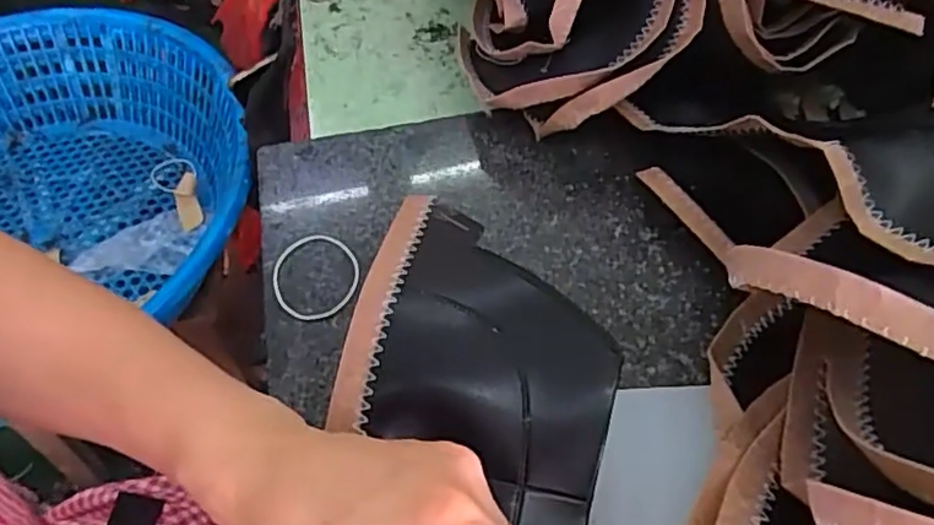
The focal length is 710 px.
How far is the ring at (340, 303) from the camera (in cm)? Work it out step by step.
Edge pixels: (271, 278), (360, 278)
Real size ≈ 5.4 cm
Apparent size = 360 − 271 = 89 px
Distance from the camera = focal length × real size / apparent size = 710 × 5.4 / 89 = 43.1 cm
